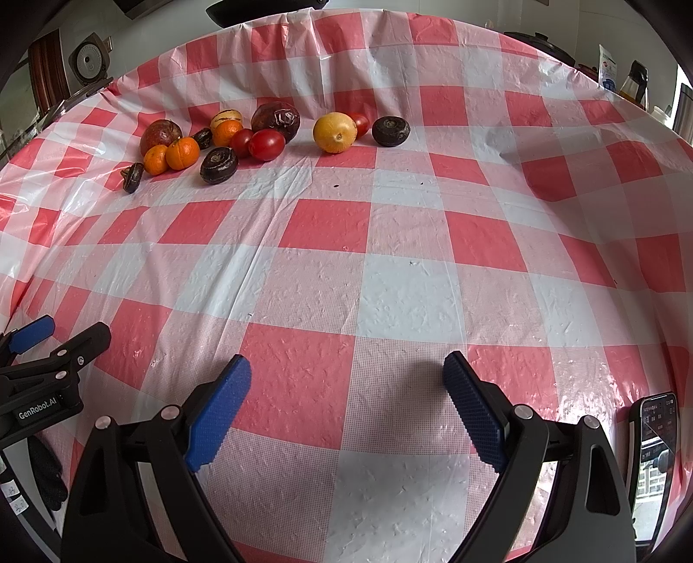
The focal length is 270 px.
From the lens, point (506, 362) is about 11.4 cm away.
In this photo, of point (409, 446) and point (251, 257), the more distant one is point (251, 257).
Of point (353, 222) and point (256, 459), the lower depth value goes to point (256, 459).
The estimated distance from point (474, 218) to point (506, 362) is 11.2 cm.
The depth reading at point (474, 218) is 18.0 cm.
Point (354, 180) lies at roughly 21.0 cm from the camera.
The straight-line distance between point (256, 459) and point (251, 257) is 11.6 cm.
